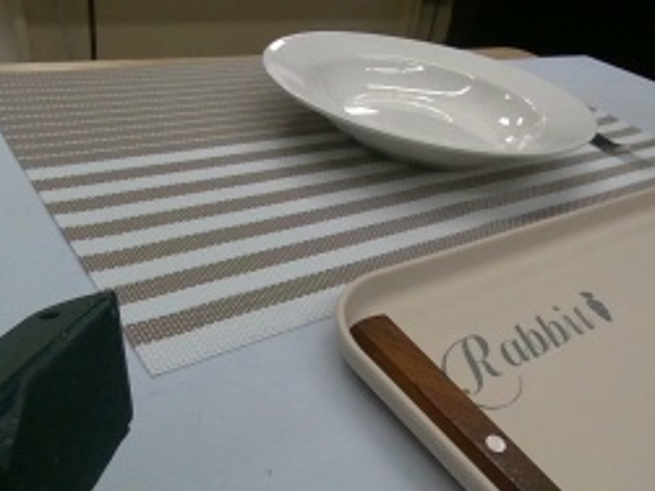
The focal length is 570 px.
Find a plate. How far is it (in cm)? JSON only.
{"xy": [429, 100], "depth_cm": 42.0}
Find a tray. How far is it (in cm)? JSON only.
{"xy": [551, 312], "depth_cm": 23.9}
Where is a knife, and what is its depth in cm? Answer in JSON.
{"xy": [390, 348], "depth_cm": 18.5}
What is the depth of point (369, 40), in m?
0.43
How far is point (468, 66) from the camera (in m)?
0.43
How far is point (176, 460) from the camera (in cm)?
15.7
